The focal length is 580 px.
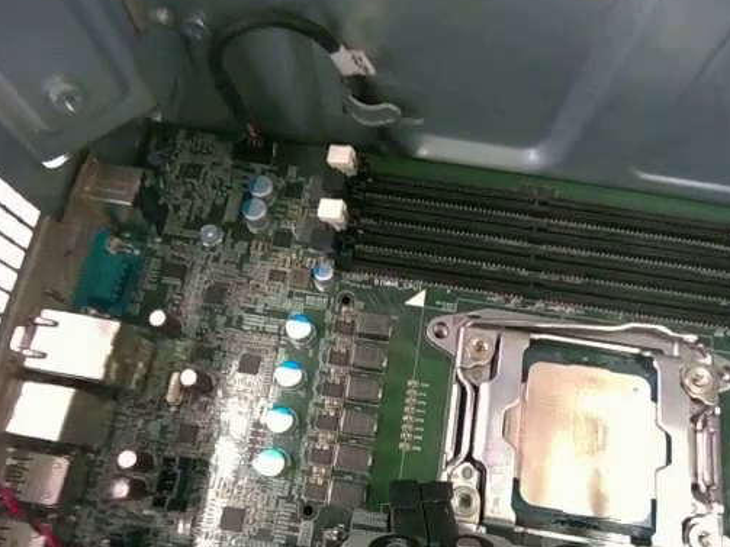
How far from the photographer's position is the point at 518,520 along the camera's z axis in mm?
164

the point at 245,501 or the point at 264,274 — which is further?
the point at 264,274

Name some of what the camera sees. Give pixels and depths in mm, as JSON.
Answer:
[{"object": "cpu cover", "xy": [708, 431], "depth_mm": 169}, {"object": "case wall", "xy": [504, 48], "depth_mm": 159}]

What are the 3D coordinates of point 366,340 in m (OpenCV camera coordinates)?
(0.001, 0.021, 0.184)

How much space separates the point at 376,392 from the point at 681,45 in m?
0.125

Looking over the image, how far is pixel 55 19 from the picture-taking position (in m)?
0.126

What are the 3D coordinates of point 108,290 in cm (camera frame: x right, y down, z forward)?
(-8.1, 0.6, 18.4)

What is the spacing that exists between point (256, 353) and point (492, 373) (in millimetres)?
75

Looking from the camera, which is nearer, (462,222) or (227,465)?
(227,465)

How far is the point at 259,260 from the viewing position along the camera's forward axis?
0.196 meters

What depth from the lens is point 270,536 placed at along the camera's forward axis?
16.6 cm

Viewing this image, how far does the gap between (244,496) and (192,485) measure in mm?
16

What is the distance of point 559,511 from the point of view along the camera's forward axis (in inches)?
6.39

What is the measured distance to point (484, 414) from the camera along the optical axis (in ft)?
0.565

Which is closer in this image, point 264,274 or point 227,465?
point 227,465

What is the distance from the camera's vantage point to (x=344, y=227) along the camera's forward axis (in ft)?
0.616

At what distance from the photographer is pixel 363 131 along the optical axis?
20.3 cm

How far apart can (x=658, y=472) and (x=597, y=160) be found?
10.2 centimetres
